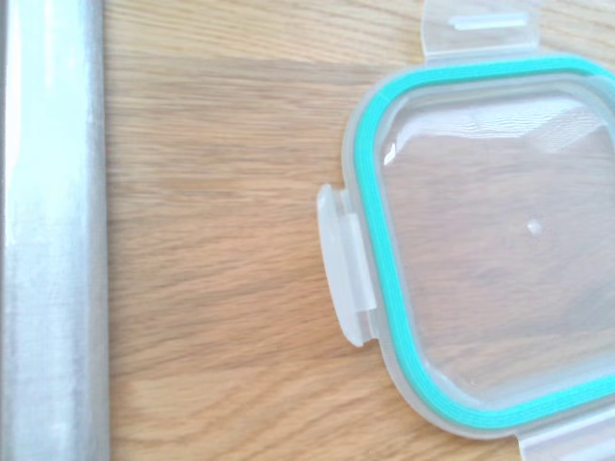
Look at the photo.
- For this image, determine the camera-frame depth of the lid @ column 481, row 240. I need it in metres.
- About 0.208 m.
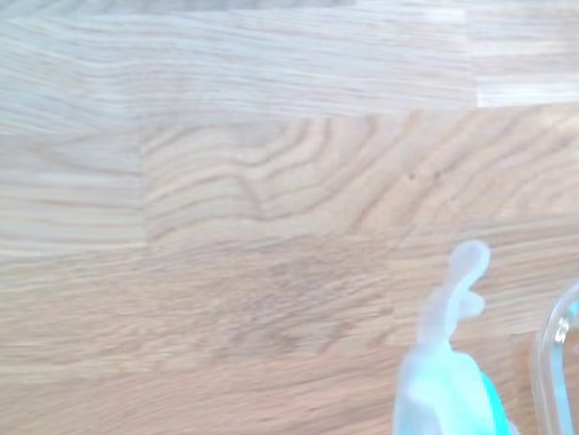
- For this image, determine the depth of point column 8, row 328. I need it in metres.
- About 0.363 m.
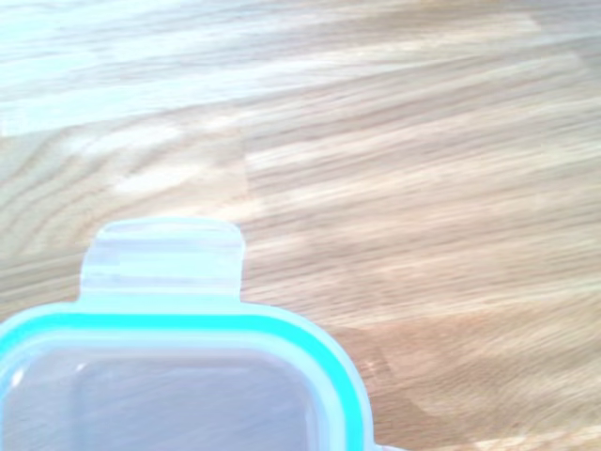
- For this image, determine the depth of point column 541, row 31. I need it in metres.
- About 0.237 m.
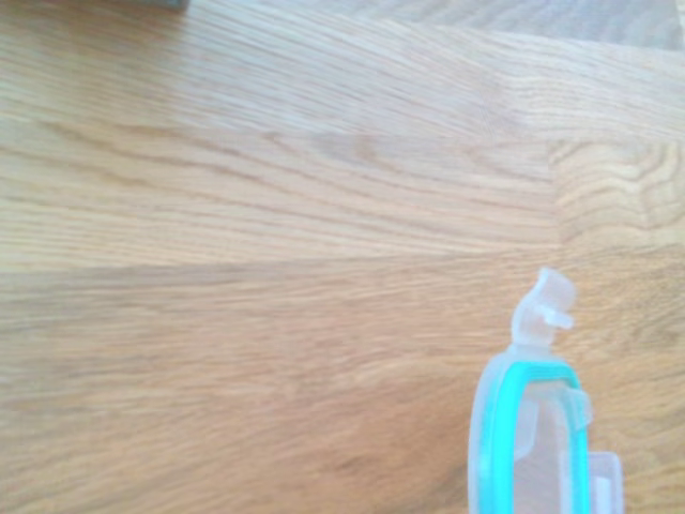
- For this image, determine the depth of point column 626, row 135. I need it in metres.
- About 0.313 m.
